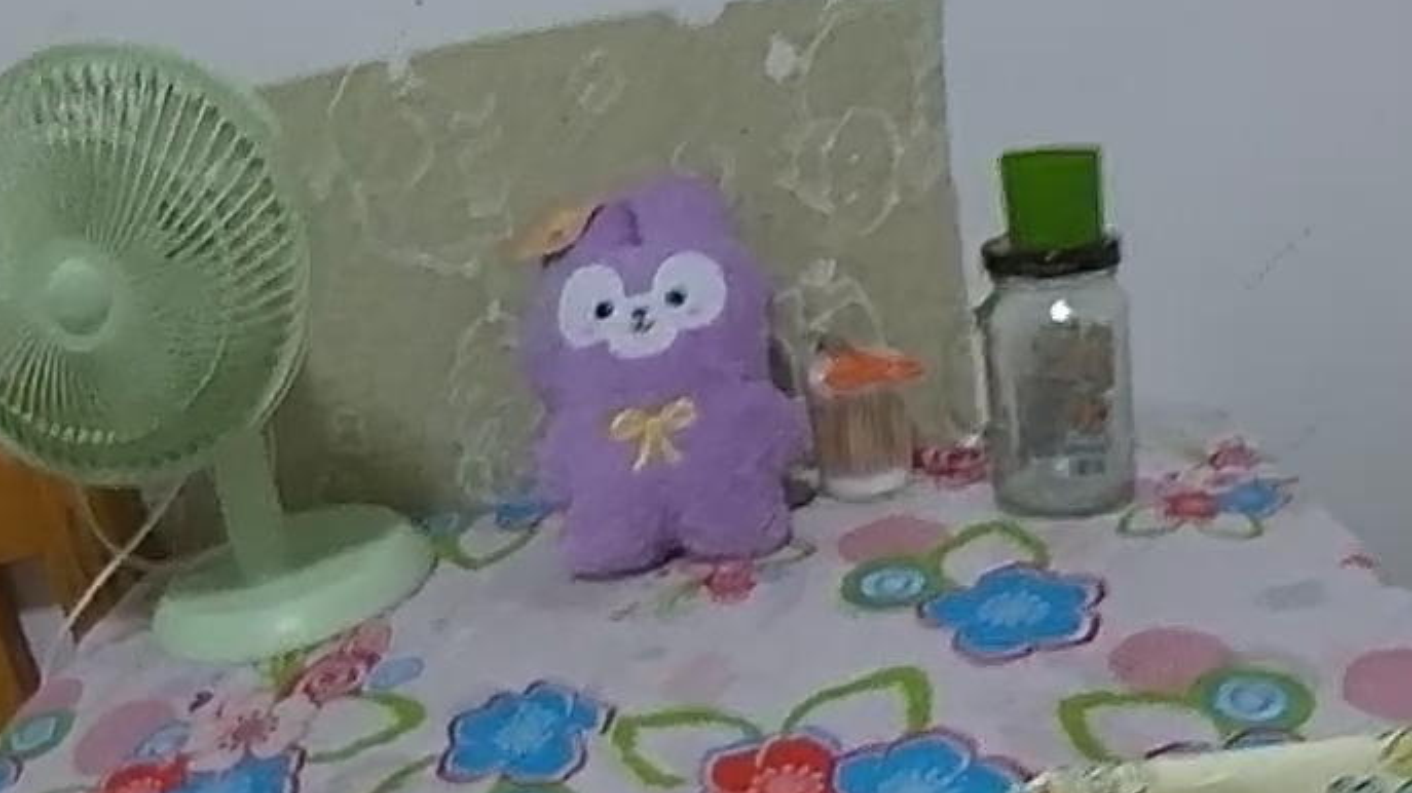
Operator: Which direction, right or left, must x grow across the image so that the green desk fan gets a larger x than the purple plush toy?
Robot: Left
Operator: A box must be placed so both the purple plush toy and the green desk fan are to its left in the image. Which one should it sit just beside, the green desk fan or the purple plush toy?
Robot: The purple plush toy
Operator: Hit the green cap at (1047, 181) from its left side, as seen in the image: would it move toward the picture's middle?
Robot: No
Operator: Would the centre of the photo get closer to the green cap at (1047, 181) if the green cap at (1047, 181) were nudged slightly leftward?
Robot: Yes
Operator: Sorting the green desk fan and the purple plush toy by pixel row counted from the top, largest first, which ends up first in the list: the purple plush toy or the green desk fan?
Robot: The purple plush toy
